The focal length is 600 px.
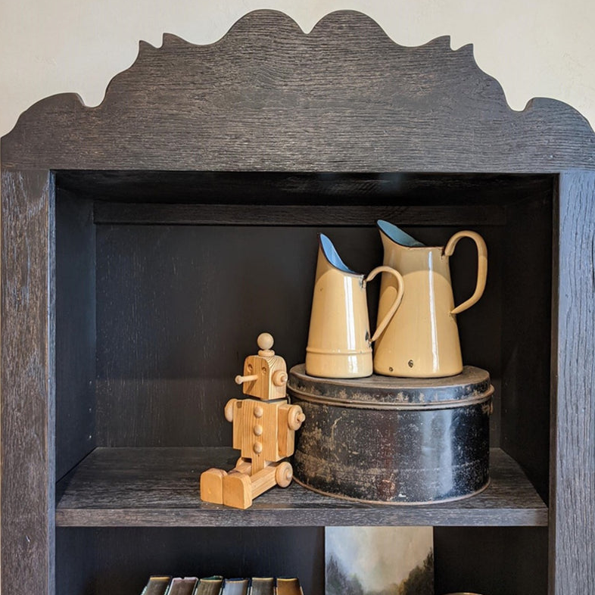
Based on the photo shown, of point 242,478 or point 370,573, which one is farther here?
point 370,573

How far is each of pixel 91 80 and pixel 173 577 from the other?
0.86 meters

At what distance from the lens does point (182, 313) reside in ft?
3.42

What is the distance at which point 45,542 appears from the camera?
71 cm

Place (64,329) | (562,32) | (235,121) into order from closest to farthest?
(235,121) → (64,329) → (562,32)

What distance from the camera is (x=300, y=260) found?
105 centimetres

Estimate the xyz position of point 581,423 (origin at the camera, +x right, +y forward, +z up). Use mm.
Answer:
(345, 722, -153)

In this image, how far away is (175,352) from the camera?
1041 mm

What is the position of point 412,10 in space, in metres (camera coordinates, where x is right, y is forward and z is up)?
(0.20, 1.03, 0.49)

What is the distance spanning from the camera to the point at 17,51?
3.31ft

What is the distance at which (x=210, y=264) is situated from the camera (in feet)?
3.42

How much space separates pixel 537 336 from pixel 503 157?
0.27 meters

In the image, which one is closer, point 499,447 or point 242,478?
point 242,478

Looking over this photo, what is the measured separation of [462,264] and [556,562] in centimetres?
50

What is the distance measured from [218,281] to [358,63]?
1.55 feet

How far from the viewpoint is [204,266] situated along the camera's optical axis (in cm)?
104

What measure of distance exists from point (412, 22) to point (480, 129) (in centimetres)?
42

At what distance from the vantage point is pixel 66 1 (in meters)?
1.01

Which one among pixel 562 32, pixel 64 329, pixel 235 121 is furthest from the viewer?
pixel 562 32

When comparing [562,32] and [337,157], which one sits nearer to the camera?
[337,157]

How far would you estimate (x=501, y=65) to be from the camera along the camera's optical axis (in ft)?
3.40

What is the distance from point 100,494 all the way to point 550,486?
58 cm

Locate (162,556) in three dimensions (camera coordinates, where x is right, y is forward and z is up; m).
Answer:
(-0.24, 1.06, -0.46)
